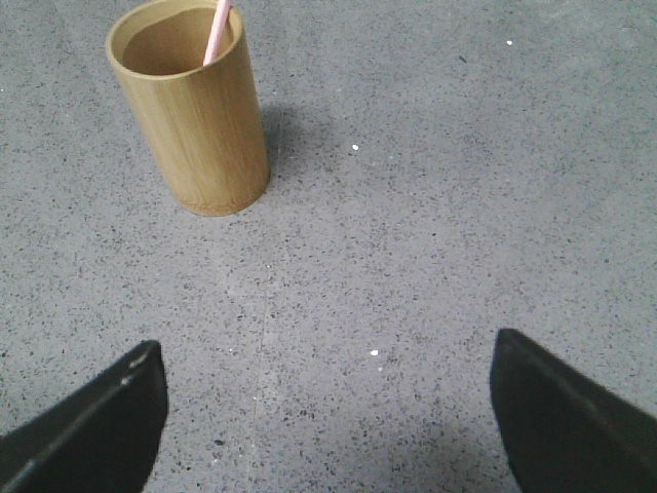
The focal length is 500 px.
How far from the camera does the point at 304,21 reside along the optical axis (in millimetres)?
529

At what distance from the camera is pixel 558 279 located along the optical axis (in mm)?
347

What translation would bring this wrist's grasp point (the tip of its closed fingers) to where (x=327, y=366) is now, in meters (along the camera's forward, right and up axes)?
(0.199, -0.001, -0.050)

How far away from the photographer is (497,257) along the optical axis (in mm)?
358

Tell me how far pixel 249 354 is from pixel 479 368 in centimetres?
14.3

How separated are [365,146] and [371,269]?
0.120 metres

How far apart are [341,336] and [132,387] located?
0.781 ft

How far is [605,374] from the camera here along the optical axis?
12.14 inches

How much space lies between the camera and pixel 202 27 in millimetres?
331

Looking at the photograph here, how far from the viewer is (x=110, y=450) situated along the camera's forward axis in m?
0.089

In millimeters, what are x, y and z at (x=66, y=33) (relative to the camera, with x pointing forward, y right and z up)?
(526, -267, 207)

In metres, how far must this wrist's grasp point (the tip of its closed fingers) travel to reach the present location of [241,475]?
0.200

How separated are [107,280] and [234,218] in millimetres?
99

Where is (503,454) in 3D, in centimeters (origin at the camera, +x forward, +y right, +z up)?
(28.5, 10.0, -12.3)

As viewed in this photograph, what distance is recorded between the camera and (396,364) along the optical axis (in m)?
0.316

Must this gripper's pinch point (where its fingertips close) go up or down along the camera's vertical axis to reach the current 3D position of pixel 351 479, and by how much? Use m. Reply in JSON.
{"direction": "down", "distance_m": 0.102}

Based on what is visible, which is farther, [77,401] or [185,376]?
[185,376]

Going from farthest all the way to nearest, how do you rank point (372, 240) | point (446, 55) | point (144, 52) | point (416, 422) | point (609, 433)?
point (446, 55), point (372, 240), point (144, 52), point (416, 422), point (609, 433)

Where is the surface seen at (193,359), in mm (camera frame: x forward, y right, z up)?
(321, -83, -79)

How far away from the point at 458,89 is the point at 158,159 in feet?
0.896

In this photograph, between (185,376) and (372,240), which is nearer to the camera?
(185,376)

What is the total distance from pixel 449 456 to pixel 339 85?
325mm

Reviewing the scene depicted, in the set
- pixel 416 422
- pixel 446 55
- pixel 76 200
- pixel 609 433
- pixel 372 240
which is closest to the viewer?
pixel 609 433

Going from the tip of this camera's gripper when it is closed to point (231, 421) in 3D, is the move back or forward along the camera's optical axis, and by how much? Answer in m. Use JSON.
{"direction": "forward", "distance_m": 0.182}

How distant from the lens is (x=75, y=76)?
48.6 centimetres

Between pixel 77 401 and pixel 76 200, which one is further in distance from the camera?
pixel 76 200

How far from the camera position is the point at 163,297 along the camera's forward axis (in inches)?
13.65
